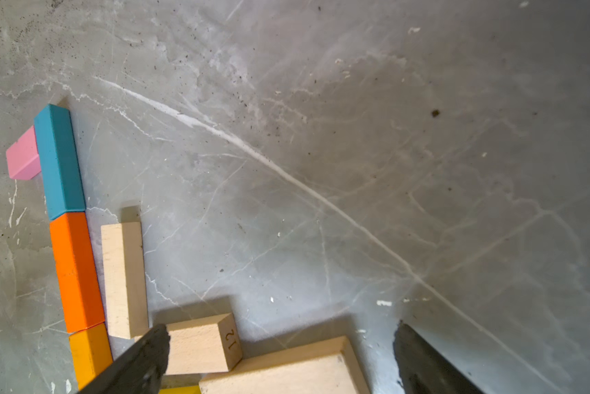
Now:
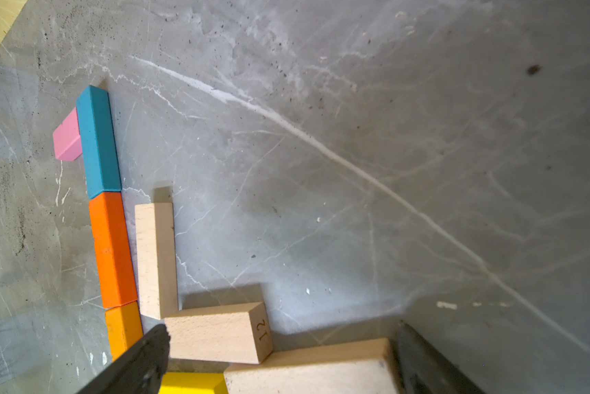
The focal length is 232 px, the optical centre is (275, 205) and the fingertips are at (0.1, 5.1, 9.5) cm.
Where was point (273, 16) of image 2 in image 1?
[233, 52]
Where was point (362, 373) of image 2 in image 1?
[324, 368]
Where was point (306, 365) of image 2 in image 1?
[275, 367]
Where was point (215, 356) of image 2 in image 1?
[186, 369]
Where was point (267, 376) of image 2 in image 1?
[241, 381]
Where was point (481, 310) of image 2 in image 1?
[409, 304]
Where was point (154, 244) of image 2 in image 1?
[122, 264]
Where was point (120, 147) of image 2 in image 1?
[84, 166]
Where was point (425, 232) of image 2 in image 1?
[365, 242]
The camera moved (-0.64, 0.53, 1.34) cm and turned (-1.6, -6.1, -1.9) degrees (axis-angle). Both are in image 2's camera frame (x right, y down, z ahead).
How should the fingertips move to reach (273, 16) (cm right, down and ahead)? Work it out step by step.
Same point in image 1: (233, 52)
Lens distortion: small
Without the rotation = (233, 52) rotated by (1.6, 6.1, 1.9) degrees = (263, 44)
Parallax in y = 44 − 16 = 28 px
Pixels from centre = 44 − 205 = -161 px
Depth = (focal length × move down − pixels from centre × move ahead) ÷ parallax = (232 × 0.53 − (-161) × 1.34) ÷ 28 = (122.96 − (-215.74)) ÷ 28 = 338.7 ÷ 28 = 12.1 cm
Right of the camera ≈ -0.1 cm
Down from the camera ≈ -9.2 cm
From the fingertips = (right, down, depth) − fingertips = (-0.1, -9.2, 12.1) − (0.1, 5.1, 9.5) = (-0.2, -14.3, 2.6) cm
Would the fingertips close on that exact spot? no
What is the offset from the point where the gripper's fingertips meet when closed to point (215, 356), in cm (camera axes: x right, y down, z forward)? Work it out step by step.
Same point in image 1: (186, 369)
Lens distortion: small
Without the rotation = (186, 369) rotated by (1.6, 6.1, 1.9) degrees = (210, 352)
Parallax in x = 210 − 215 = -5 px, too small to triangulate
Depth ≈ 13.4 cm
Right of the camera ≈ -3.5 cm
Down from the camera ≈ 8.1 cm
From the fingertips = (right, down, depth) − fingertips = (-3.5, 8.1, 13.4) − (0.1, 5.1, 9.5) = (-3.6, 3.0, 3.9) cm
Would the fingertips close on that exact spot? no
